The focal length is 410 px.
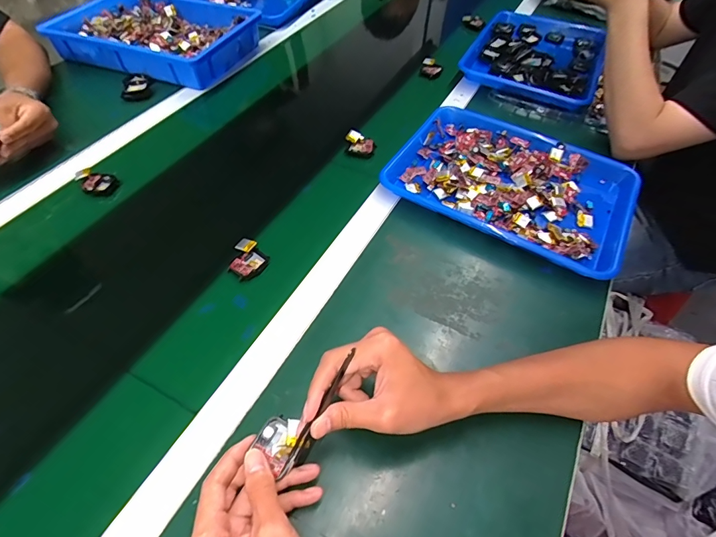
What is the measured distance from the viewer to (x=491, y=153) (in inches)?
25.40

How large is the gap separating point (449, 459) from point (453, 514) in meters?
0.044

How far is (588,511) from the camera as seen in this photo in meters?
0.637

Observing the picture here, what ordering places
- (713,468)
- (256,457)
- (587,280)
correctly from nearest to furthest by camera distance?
1. (256,457)
2. (587,280)
3. (713,468)

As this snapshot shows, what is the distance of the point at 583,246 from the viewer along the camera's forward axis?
1.691ft

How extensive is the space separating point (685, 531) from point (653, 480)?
0.267ft

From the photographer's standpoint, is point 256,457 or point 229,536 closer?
point 229,536

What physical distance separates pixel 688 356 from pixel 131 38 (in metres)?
1.029

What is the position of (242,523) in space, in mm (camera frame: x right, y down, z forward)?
(-89, 197, 315)

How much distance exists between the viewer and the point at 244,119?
4.263 ft

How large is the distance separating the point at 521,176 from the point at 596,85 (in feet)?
1.147

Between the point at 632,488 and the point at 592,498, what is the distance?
6.7 cm

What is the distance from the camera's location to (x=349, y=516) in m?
0.352

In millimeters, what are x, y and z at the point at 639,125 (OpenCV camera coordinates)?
(439, -223, 635)

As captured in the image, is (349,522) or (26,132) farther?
(26,132)

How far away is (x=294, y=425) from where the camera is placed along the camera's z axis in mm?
346

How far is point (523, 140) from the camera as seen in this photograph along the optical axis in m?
0.659

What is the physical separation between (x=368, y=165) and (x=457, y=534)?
0.495m

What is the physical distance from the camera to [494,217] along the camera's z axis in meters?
0.562

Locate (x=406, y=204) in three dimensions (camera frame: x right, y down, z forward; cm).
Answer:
(7.0, -9.3, 59.0)

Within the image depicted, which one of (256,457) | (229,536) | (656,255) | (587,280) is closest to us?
(229,536)

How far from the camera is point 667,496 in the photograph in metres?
0.630

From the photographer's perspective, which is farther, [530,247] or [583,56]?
[583,56]
